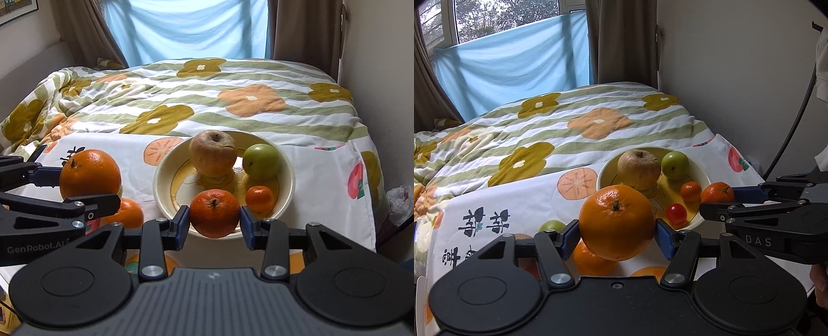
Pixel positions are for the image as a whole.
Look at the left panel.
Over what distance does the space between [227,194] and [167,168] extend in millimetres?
202

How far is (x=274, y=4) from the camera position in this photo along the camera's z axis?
101.1 cm

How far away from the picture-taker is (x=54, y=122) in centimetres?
91.8

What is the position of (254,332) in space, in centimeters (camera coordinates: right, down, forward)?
(1.0, 3.7, 3.5)

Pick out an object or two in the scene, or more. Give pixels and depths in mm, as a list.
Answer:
- flowered quilt [210,100]: 854 mm
- small mandarin [259,199]: 257 mm
- pale wrinkled apple [212,152]: 282 mm
- green apple [262,161]: 284 mm

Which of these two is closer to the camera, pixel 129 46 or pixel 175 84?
pixel 175 84

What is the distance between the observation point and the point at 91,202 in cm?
13.4

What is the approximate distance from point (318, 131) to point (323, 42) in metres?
0.914

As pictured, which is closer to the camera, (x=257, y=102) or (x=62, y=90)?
(x=257, y=102)

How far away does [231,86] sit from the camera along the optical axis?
3.088ft

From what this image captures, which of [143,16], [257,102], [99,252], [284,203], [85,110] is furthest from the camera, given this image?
[143,16]

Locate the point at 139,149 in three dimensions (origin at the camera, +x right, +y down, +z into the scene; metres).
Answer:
(-0.138, -0.038, 0.408)

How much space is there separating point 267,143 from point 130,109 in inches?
31.43

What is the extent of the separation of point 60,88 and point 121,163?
3.565 feet

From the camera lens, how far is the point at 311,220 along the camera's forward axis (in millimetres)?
259

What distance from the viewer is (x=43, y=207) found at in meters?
0.095

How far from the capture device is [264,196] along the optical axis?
25.6cm

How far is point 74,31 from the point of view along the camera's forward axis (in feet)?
4.086
